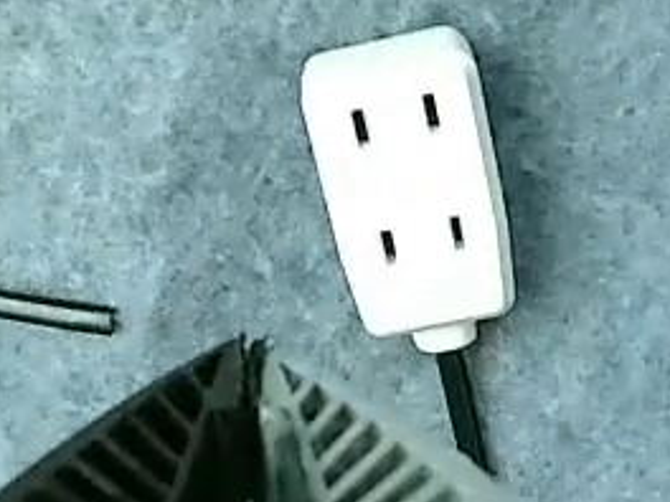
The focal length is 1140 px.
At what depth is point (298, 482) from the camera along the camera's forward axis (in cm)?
11.0

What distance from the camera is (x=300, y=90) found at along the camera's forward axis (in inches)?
8.22

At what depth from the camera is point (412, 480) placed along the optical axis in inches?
4.07

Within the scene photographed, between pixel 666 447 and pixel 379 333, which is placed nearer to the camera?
pixel 379 333

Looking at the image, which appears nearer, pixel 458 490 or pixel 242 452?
pixel 458 490

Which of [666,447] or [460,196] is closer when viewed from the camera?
[460,196]

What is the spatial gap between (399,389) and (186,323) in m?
0.044

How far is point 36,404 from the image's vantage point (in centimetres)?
23.5

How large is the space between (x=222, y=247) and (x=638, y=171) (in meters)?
0.079

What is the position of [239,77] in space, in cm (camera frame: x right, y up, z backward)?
(-1.7, 3.2, -20.9)

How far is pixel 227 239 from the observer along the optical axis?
0.722 ft

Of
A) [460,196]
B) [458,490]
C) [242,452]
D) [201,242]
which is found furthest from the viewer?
[201,242]

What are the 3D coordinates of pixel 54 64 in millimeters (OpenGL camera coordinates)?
(-52, 35, -211)

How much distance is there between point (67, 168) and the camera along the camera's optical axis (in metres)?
0.218

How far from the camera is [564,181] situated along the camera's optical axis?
210 millimetres

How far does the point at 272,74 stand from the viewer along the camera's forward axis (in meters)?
0.208

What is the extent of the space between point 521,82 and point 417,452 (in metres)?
0.112

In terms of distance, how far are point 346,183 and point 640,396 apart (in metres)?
0.075

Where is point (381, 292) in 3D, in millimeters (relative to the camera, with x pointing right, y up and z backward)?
(8, -7, -200)

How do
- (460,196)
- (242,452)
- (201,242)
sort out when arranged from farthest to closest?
(201,242) > (460,196) > (242,452)

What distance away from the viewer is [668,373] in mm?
221

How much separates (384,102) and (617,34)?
0.045 metres
